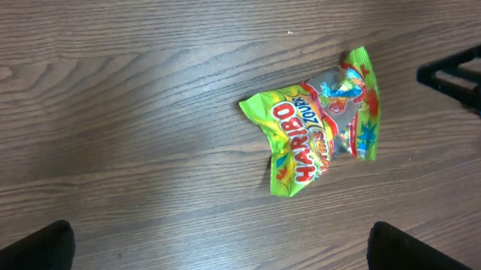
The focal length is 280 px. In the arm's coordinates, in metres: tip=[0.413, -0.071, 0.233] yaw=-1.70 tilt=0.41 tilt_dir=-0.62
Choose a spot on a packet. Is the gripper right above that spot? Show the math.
Packet: at (314, 115)
Going straight down, the gripper lands at: (175, 146)
Error right in the picture ≈ 0.158 m
Error up in the picture ≈ 0.038 m
Picture right, in the arm's axes = (cos(yaw), sin(yaw)) = (cos(-1.70), sin(-1.70)) = (-0.129, -0.992)
Picture up, in the arm's axes = (-sin(yaw), cos(yaw)) = (0.992, -0.129)
Move = error right * picture right + error up * picture up = 0.158 * (-0.129, -0.992) + 0.038 * (0.992, -0.129) = (0.017, -0.162) m
Goal = tip + move = (0.413, -0.071) + (0.017, -0.162) = (0.430, -0.233) m
Distance to move = sqrt(0.017^2 + (-0.162)^2) = 0.163 m
Lined up (within 0.02 m)? 0.163 >= 0.02, so no
